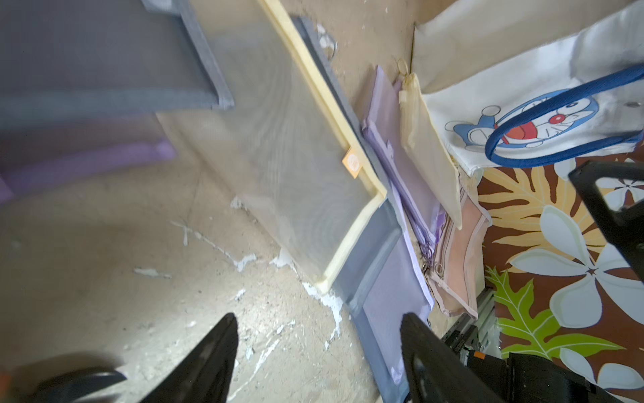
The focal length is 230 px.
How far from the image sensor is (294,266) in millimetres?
185

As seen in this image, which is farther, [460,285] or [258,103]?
[460,285]

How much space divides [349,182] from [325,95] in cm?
7.1

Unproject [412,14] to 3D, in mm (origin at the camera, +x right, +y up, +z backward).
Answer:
(158, 296, -386)

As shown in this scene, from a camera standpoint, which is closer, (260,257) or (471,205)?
(260,257)

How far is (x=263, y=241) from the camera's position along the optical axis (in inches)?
6.62

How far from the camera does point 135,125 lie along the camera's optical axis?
12.2cm

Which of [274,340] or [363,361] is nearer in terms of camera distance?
[274,340]

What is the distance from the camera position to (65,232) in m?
0.102

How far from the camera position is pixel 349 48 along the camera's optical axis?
25.7 centimetres

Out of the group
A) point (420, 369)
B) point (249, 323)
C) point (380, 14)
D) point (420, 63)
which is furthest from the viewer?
point (420, 63)

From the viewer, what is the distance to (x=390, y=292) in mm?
245

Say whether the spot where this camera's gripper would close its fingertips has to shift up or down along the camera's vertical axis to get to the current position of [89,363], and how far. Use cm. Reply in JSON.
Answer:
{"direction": "down", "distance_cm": 2.1}

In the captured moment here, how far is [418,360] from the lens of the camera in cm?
8.2

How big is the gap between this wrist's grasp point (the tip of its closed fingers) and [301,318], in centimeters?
10.2

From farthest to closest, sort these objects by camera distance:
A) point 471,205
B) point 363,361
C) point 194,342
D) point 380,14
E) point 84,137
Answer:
point 471,205 > point 380,14 > point 363,361 > point 194,342 > point 84,137

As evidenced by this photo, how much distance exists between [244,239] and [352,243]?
8.7cm

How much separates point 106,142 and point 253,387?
166 millimetres

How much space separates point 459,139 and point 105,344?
1.685ft

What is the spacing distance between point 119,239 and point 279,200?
0.097 metres

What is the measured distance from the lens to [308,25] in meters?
0.195

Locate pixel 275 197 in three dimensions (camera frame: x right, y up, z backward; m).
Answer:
(-0.036, 0.001, -0.177)

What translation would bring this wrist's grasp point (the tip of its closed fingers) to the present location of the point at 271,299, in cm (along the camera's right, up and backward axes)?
(-3.7, -2.0, -7.4)

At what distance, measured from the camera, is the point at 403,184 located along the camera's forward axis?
0.267m

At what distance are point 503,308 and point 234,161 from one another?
0.771 meters

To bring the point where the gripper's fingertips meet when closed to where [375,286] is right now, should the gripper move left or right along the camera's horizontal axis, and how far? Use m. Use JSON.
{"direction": "right", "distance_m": 0.055}

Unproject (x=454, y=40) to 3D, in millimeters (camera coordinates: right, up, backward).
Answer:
(205, 226, -343)
